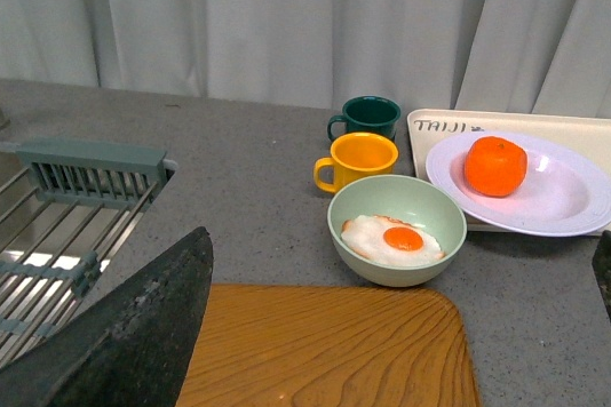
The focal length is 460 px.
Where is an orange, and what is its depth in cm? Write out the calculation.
Pixel: (497, 162)
Opposite edges: (468, 153), (522, 180)
Apparent size = sqrt((522 - 468)^2 + (180 - 153)^2) = 60 px
Real size ≈ 7.1 cm
Depth = focal length * real size / apparent size = 460 * 7.1 / 60 = 54.4 cm
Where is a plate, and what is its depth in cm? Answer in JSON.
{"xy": [565, 197], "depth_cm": 57.2}
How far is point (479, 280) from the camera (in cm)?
45.7
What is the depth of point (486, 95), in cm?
70.8
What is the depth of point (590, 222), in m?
0.493
